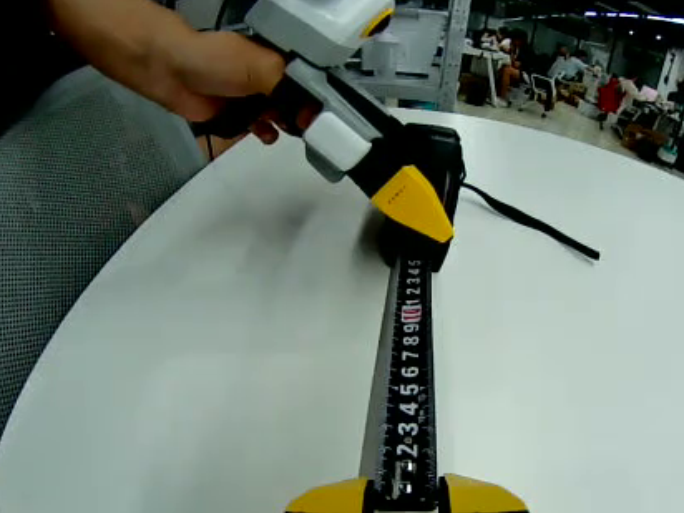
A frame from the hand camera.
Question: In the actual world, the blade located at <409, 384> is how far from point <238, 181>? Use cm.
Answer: 30.3 cm

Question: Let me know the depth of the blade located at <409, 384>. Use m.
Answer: 0.140 m

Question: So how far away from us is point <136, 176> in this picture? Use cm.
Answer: 35.0 cm

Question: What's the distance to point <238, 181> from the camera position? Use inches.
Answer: 14.5 in

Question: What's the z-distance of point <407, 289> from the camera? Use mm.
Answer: 199 mm

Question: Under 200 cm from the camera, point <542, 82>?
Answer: no

